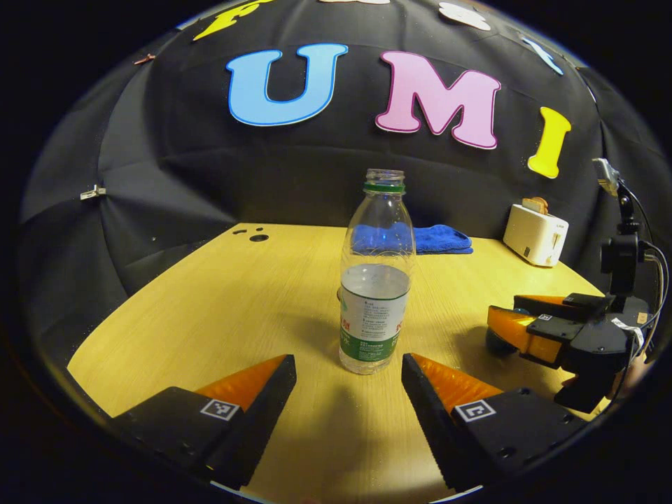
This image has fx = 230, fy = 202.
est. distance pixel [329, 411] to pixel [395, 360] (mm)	111
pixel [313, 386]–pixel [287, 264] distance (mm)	300
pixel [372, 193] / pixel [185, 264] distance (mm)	488
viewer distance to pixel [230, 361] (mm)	227
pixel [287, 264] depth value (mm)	461
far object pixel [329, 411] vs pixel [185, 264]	pixel [185, 264]
